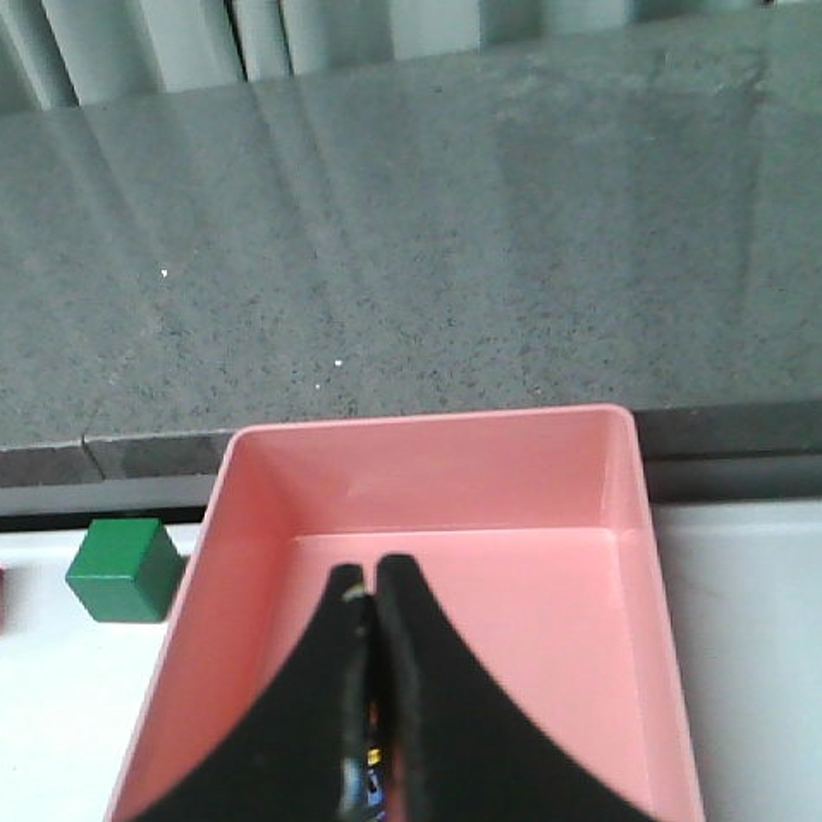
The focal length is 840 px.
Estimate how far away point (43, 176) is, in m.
0.928
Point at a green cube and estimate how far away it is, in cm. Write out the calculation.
Location: (126, 568)
Endpoints: (125, 520), (125, 621)
Size in the image = 621 − 520 = 101 px
Real size ≈ 6.5 cm
Depth = focal length × real size / size in the image = 840 × 6.5 / 101 = 54.1 cm
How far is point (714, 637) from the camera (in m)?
0.468
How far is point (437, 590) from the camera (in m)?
0.518
